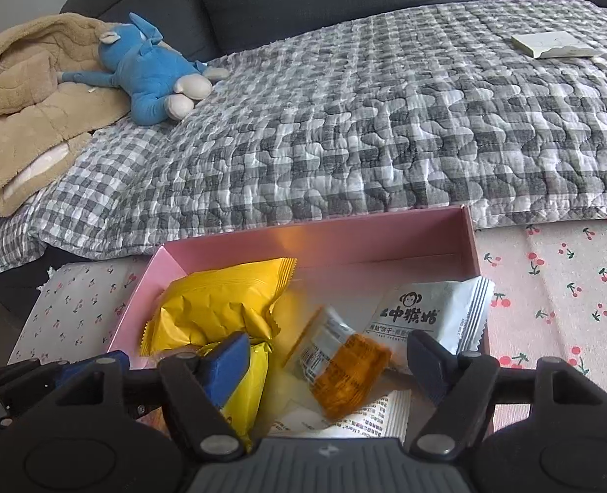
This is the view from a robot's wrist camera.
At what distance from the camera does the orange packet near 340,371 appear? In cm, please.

I'd estimate 18.8 cm.

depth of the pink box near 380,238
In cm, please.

It's roughly 25.2 cm from the lens.

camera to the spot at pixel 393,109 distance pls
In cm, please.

The spot at pixel 393,109 sits about 28.9 cm away.

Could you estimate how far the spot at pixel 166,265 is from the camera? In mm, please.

It's about 311 mm away.

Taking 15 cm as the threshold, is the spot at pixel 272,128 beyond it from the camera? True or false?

True.

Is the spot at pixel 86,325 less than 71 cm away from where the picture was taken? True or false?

True.

